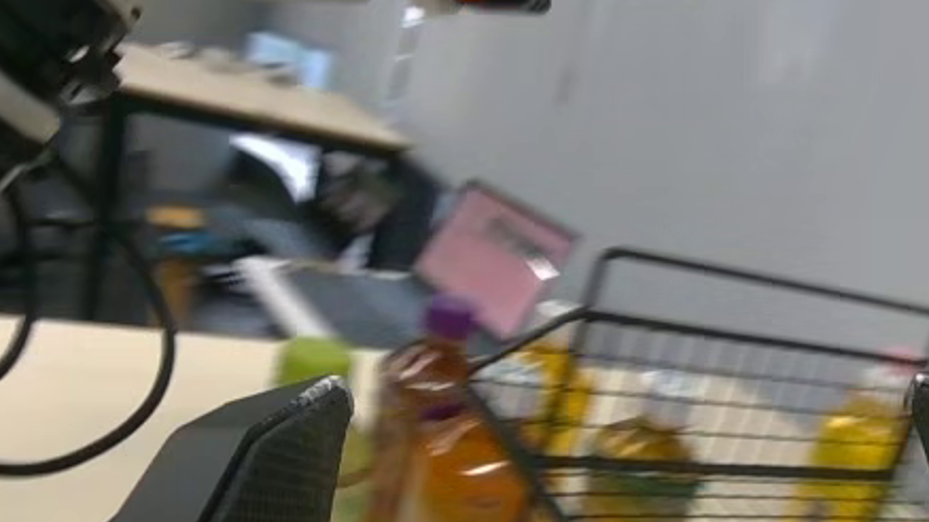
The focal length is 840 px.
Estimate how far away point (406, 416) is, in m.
0.424
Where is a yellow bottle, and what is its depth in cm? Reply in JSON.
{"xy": [868, 421], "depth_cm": 53.9}
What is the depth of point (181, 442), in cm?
7.4
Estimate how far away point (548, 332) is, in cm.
27.5
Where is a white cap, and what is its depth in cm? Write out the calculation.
Pixel: (669, 393)
Edge pixels: (670, 372), (670, 427)
Span in pixels = 427 - 372 = 55 px
Actual span ~ 2.6 cm
Depth = focal length * actual span / span in pixels = 840 * 2.6 / 55 = 39.7 cm
